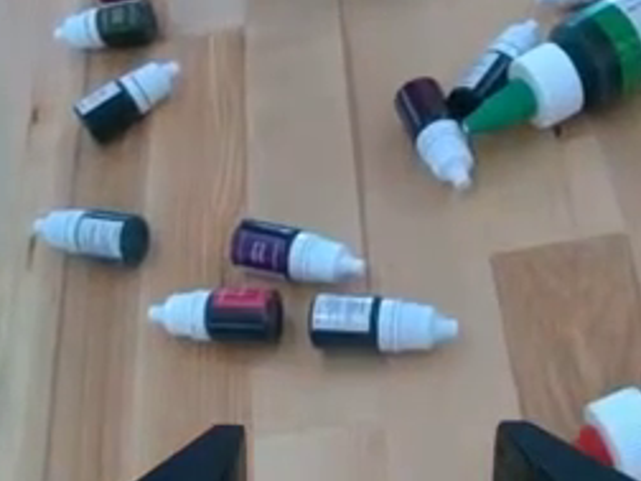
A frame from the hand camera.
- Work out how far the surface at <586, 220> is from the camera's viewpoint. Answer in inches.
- 11.5 inches
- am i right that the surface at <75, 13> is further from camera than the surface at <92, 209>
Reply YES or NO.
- YES
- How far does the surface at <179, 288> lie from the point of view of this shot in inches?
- 12.3 inches
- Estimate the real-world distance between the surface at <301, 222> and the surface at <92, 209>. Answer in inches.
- 3.6 inches
